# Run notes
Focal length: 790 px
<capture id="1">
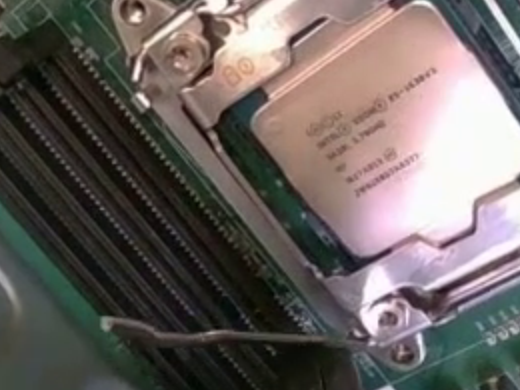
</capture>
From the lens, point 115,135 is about 163 mm away.
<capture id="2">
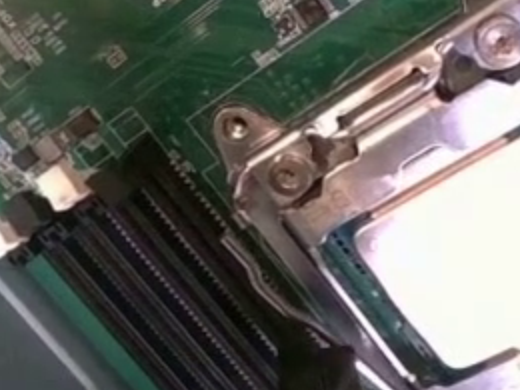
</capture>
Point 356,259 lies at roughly 159 mm from the camera.
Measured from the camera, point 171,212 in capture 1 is 169 mm away.
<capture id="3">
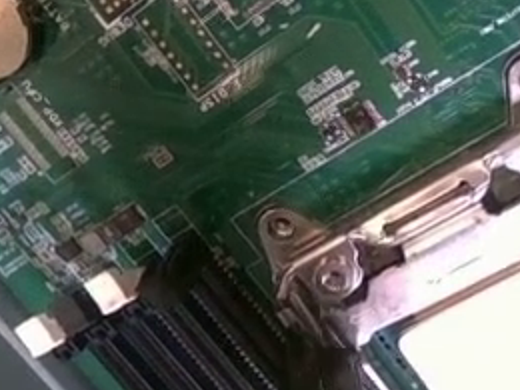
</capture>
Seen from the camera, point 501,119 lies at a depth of 141 mm.
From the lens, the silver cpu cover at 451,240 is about 145 mm away.
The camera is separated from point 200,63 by 146 mm.
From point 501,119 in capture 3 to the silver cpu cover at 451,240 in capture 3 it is 24 mm.
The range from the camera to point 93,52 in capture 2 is 154 mm.
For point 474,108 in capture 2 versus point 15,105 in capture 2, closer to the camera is point 474,108 in capture 2.
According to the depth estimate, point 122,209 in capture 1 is 170 mm from the camera.
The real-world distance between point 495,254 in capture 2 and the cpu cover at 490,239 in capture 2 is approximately 3 mm.
